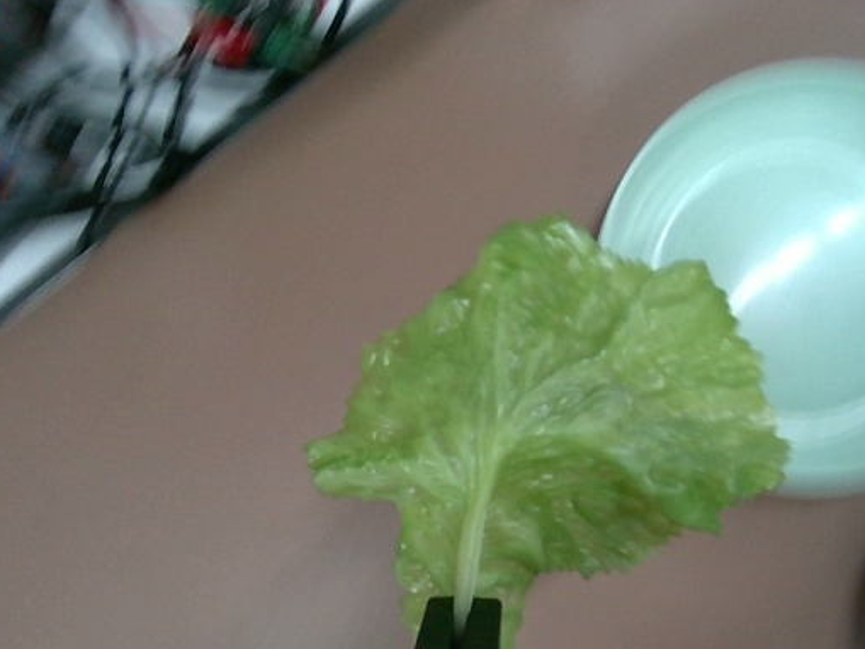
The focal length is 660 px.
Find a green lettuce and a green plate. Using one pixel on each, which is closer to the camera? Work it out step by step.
Green lettuce: pixel (568, 413), depth ≈ 14.9 cm
Green plate: pixel (859, 216), depth ≈ 32.0 cm
Comparison: 14.9 < 32.0
Answer: green lettuce
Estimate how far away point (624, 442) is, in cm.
14.9
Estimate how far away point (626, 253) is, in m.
0.322
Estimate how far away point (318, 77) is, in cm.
36.6
